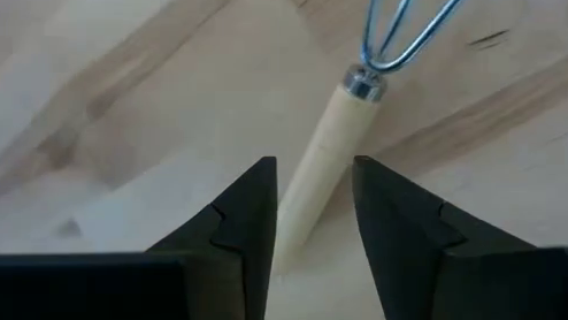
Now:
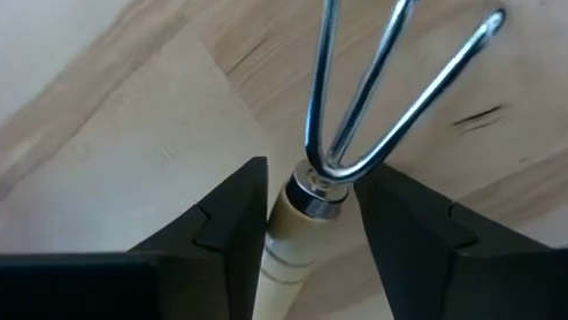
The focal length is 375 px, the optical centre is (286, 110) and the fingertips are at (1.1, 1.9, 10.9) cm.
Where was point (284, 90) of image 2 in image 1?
[342, 19]
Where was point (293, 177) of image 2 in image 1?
[349, 73]
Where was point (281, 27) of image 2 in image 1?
out of view
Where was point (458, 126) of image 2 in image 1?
[472, 45]
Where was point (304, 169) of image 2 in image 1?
[355, 68]
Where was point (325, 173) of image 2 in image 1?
[374, 66]
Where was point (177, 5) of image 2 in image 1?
out of view
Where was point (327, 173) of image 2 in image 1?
[375, 66]
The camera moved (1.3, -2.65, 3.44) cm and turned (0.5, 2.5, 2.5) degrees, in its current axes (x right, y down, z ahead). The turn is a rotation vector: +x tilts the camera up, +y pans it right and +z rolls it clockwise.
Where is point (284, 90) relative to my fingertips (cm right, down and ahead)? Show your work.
Match in image 1: (342, 19)
Lens distortion: small
Without the rotation = (342, 19) rotated by (-0.5, -2.5, -2.5) degrees = (321, 21)
Parallax in y = 21 - 90 = -69 px
Pixels from centre = 21 - 110 = -89 px
Depth = (focal length * move down - pixels from centre * move ahead) / parallax = (375 * (-2.65) - (-89) * 3.44) / (-69) = (-993.75 - (-306.16)) / (-69) = -687.59 / (-69) = 10.0 cm
Right of the camera = (x - centre x) * depth / focal length = (284 - 286) * 10.0 / 375 = -0.1 cm
Down from the camera = (y - centre y) * depth / focal length = (90 - 110) * 10.0 / 375 = -0.5 cm
From the fingertips = (right, down, depth) - fingertips = (-0.1, -0.5, 10.0) - (1.1, 1.9, 10.9) = (-1.2, -2.4, -0.9) cm
If I closed now, would that point be between the fingertips? no
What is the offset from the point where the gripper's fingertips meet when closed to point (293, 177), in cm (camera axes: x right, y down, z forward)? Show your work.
Match in image 1: (349, 73)
Lens distortion: small
Without the rotation = (349, 73) rotated by (-0.5, -2.5, -2.5) degrees = (331, 74)
Parallax in y = 74 - 177 = -103 px
Pixels from centre = 74 - 110 = -36 px
Depth = (focal length * move down - pixels from centre * move ahead) / parallax = (375 * (-2.65) - (-36) * 3.44) / (-103) = (-993.75 - (-123.84)) / (-103) = -869.91 / (-103) = 8.4 cm
Right of the camera = (x - centre x) * depth / focal length = (293 - 286) * 8.4 / 375 = 0.2 cm
Down from the camera = (y - centre y) * depth / focal length = (177 - 110) * 8.4 / 375 = 1.5 cm
From the fingertips = (right, down, depth) - fingertips = (0.2, 1.5, 8.4) - (1.1, 1.9, 10.9) = (-0.9, -0.4, -2.5) cm
If I closed now, would that point be between the fingertips? maybe
